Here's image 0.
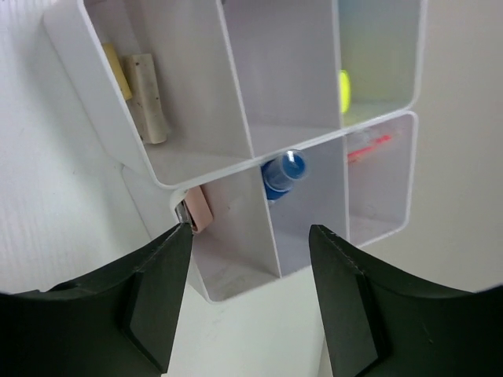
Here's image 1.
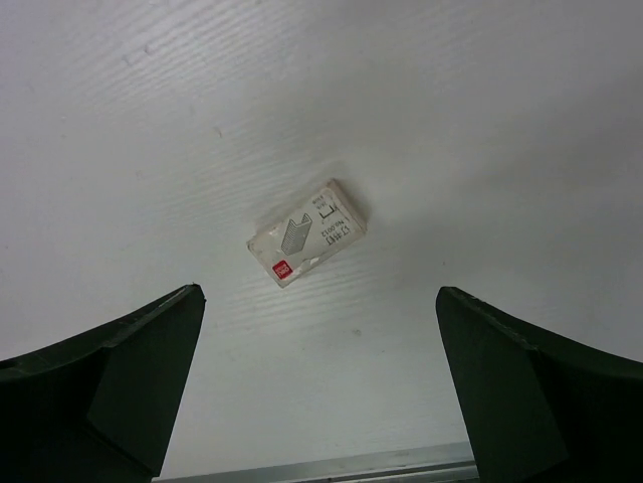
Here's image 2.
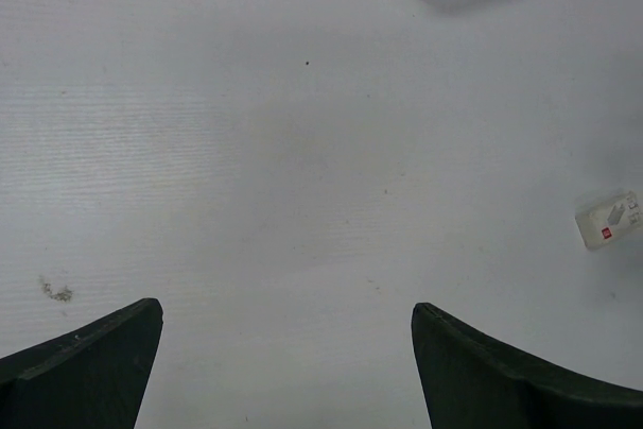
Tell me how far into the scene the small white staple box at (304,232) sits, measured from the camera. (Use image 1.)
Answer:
0.192 metres
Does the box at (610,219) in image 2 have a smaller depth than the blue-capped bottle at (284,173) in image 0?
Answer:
nope
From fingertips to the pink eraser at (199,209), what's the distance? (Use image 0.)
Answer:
0.090 metres
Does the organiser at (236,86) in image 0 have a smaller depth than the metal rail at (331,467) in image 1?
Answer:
yep
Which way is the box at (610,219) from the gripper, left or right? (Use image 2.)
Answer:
right
